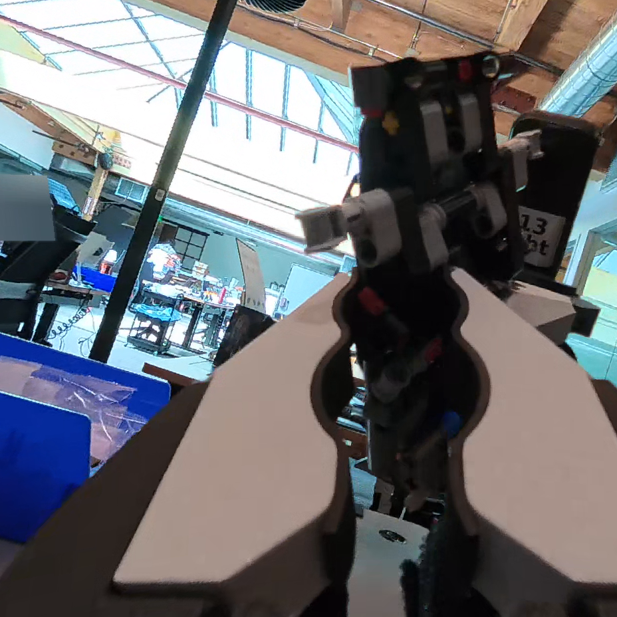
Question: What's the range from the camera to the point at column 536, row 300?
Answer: 16.9 cm.

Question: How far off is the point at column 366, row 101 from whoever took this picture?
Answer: 11.7 cm.

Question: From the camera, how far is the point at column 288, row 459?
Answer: 7.9 cm.

